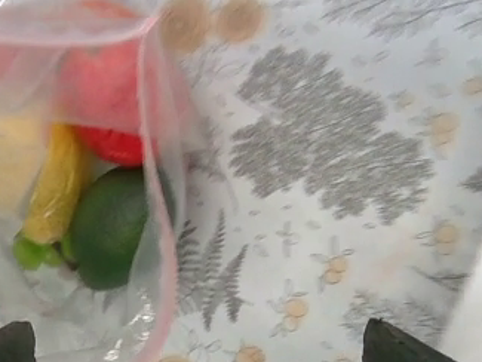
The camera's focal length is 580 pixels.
Input: For the bag at (43, 91) to reach the location of the yellow fruit at (63, 177), what distances along the camera's left/right, up/down and forward/back are needed?
1. 0.010 m right; 0.048 m down; 0.003 m forward
2. 0.010 m right; 0.048 m up; 0.003 m forward
Output: 1
Input: Given a 0.05 m finger opening, is the yellow fruit at (63, 177) too wide?
1. Yes
2. No
Output: 2
